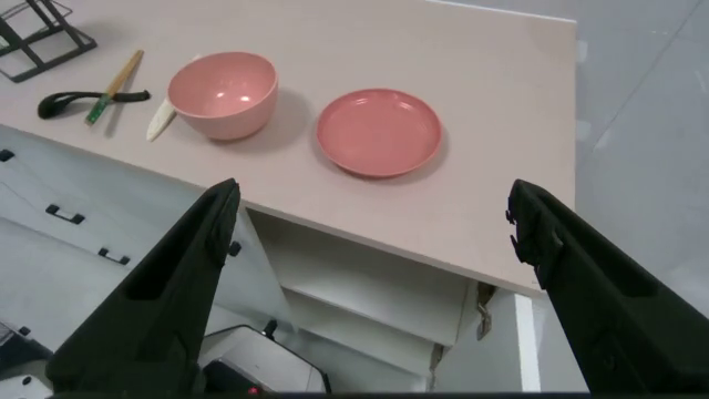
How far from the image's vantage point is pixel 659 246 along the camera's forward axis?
1056 millimetres

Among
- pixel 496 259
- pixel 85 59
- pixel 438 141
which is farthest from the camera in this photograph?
pixel 85 59

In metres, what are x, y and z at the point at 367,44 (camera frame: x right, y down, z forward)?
(0.033, -0.274, 0.635)

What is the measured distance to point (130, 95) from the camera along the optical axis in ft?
1.853

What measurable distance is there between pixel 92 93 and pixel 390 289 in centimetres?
61.3

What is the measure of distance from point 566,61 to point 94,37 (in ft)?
2.827

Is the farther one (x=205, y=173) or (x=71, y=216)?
(x=71, y=216)

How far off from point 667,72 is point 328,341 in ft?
3.343

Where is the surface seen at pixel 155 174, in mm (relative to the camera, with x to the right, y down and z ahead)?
(-254, -34, 477)

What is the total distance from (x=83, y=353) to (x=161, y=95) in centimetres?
59.7

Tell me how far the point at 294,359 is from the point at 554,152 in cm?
71.6

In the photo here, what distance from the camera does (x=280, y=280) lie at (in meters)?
0.753

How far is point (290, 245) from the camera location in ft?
2.624

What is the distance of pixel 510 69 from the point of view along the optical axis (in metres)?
0.575

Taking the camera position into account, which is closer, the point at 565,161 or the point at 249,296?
the point at 565,161

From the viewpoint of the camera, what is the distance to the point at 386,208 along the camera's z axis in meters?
0.423

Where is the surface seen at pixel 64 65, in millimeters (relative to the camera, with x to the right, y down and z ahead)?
(-506, -241, 645)

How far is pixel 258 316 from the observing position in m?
1.057

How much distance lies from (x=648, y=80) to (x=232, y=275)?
94.3 cm

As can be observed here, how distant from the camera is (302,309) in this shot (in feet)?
3.275

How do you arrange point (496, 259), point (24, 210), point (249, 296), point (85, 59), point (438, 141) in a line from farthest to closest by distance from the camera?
point (24, 210) > point (249, 296) > point (85, 59) > point (438, 141) > point (496, 259)

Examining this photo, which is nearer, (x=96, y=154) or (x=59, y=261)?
(x=96, y=154)

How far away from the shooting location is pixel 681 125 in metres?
0.758
